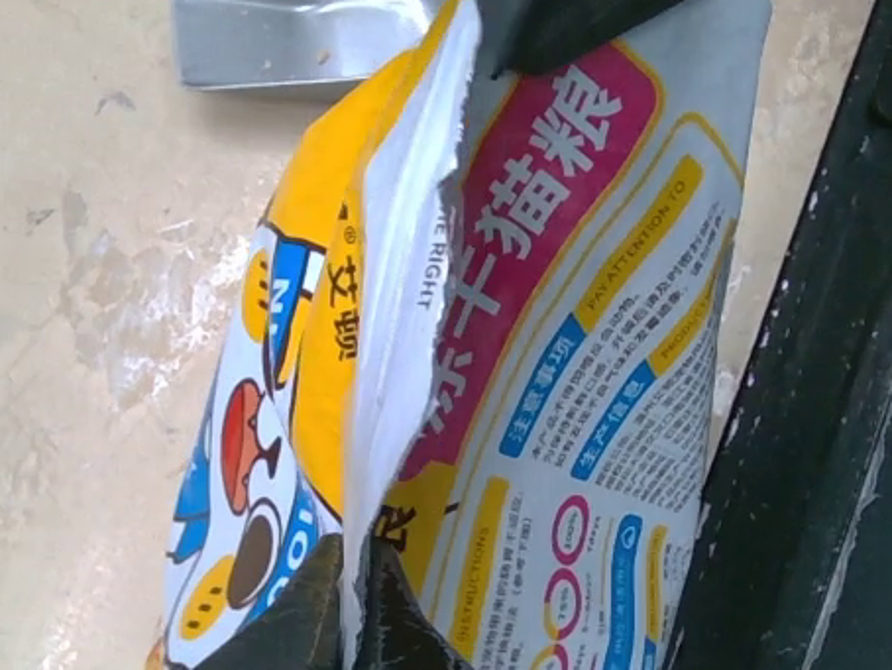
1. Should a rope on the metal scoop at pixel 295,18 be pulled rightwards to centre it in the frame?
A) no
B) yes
B) yes
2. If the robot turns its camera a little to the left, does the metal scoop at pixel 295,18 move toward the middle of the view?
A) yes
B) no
A) yes
